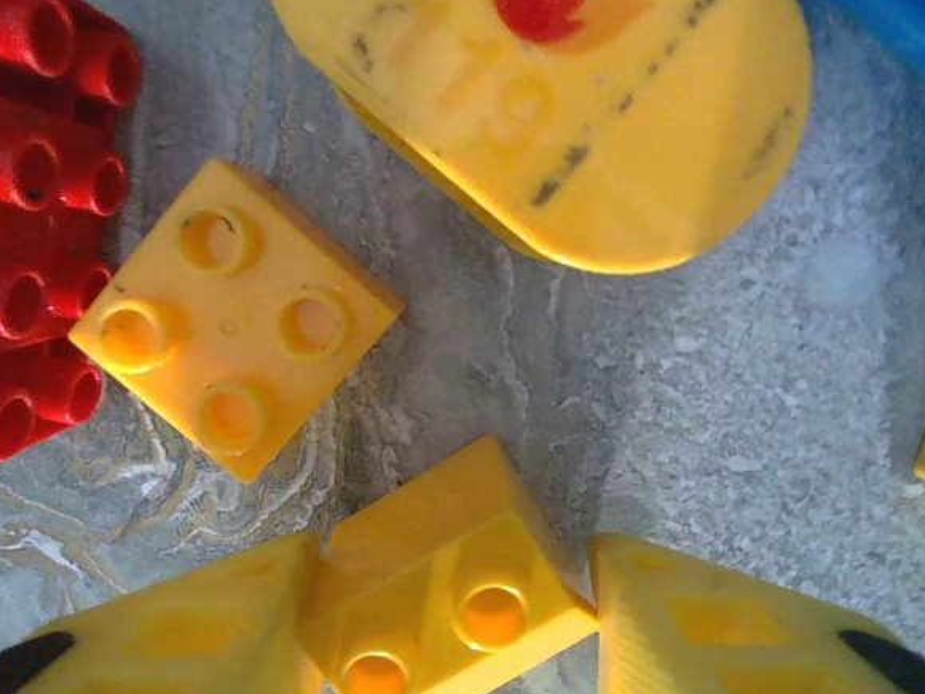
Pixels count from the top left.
**Question:** To shift the view from the red brick @ <8, 189> toward the small yellow brick @ <431, 578>, should the camera pan left or right?
**Answer:** right

**Question:** Suppose an object were set at the exact midpoint of the red brick @ <8, 189> and the small yellow brick @ <431, 578>. Would it show up right of the red brick @ <8, 189> in the image?
**Answer:** yes

